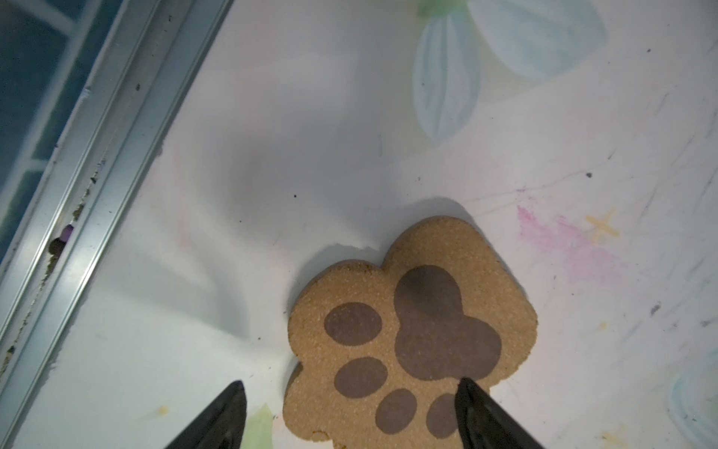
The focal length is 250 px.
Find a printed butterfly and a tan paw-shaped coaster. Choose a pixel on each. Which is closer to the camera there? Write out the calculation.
Printed butterfly: at (447, 77), depth: about 10.1 cm
Tan paw-shaped coaster: at (412, 334), depth: about 12.1 cm
Depths: 10.1 < 12.1
Closer: printed butterfly
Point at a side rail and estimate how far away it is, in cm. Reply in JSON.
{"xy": [97, 155], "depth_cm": 9.1}
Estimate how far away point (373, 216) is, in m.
0.109
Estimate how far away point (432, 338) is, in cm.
12.4
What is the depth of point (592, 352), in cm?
14.2
